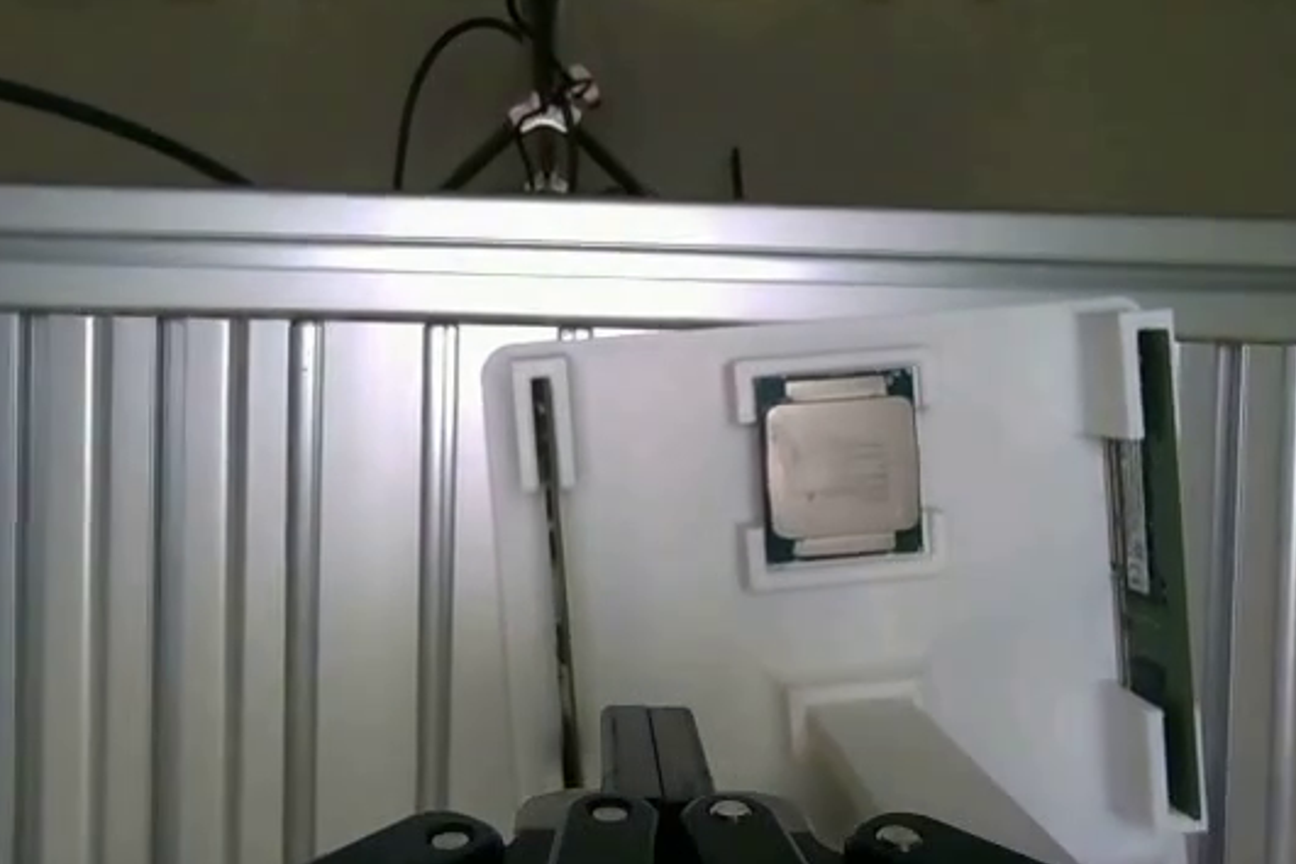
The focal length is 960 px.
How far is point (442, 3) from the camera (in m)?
1.150
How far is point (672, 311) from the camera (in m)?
0.286
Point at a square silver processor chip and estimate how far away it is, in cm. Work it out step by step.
Location: (843, 477)
Edge pixels: (768, 475), (919, 464)
Span in the image = sqrt((919 - 768)**2 + (475 - 464)**2) = 151 px
True span ~ 4.2 cm
Depth = focal length * true span / span in the image = 960 * 4.2 / 151 = 26.7 cm
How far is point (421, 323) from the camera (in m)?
0.287
